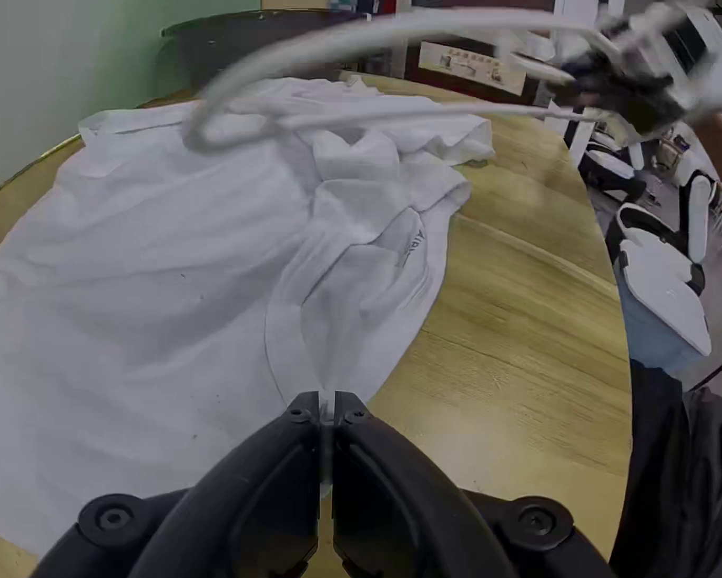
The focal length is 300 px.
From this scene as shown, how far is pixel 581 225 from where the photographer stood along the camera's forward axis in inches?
9.78

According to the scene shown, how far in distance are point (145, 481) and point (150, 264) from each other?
124 millimetres

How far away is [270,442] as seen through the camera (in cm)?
7.0

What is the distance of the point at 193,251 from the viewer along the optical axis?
164mm

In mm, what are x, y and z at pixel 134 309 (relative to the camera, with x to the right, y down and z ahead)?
(-122, 13, 132)

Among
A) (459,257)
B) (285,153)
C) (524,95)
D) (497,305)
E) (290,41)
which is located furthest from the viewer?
(524,95)

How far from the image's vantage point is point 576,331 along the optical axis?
6.48 inches

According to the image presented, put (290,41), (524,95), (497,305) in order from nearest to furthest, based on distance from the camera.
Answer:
(497,305) < (290,41) < (524,95)

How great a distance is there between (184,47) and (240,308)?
1.613 ft

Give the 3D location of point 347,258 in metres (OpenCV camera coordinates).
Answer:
(-0.007, -0.018, 0.172)

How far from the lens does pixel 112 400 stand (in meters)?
0.102

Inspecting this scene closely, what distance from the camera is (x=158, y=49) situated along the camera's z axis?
0.372m

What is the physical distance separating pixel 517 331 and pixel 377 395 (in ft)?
0.300

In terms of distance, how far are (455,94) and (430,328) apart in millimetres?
613

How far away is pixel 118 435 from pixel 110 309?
0.073m

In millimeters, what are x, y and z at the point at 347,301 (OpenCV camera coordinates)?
(-7, 7, 158)

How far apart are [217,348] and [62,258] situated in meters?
0.156

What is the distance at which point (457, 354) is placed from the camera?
0.149 metres

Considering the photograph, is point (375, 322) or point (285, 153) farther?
point (285, 153)

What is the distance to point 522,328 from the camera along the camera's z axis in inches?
6.41

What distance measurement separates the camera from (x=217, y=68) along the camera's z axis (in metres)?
0.345

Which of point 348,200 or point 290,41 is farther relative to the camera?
point 290,41

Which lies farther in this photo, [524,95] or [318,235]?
[524,95]
